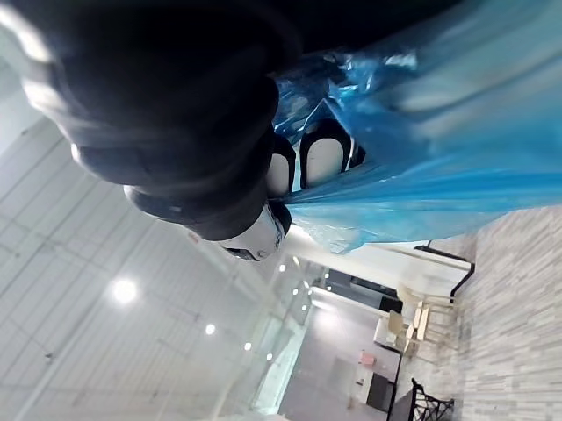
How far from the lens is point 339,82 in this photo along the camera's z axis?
0.246 feet

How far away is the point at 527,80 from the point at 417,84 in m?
0.025

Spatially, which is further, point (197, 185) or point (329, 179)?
point (329, 179)

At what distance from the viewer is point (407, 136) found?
0.265 feet

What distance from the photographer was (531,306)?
61.23 inches

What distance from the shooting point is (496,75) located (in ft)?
0.210

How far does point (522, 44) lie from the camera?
56mm

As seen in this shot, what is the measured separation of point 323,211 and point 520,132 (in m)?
0.066

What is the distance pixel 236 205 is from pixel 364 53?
0.052m

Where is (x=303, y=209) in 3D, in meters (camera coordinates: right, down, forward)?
(0.012, -0.005, 0.114)

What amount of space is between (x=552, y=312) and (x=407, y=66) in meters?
2.032

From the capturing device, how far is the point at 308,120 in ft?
0.318

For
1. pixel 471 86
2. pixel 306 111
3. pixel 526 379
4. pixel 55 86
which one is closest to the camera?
pixel 55 86

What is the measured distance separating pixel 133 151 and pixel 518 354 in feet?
7.339

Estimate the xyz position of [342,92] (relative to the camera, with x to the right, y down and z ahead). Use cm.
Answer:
(2.0, -3.7, 7.7)

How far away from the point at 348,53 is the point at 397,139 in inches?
1.22

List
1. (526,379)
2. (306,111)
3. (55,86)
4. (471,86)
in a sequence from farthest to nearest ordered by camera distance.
(526,379)
(306,111)
(471,86)
(55,86)

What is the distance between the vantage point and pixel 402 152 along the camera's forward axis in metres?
0.085

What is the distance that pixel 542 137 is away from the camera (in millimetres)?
75

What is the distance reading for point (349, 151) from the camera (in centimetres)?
9.6

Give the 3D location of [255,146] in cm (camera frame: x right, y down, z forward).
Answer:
(-0.5, -2.1, 7.6)

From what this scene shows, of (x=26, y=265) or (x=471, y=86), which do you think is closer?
(x=471, y=86)
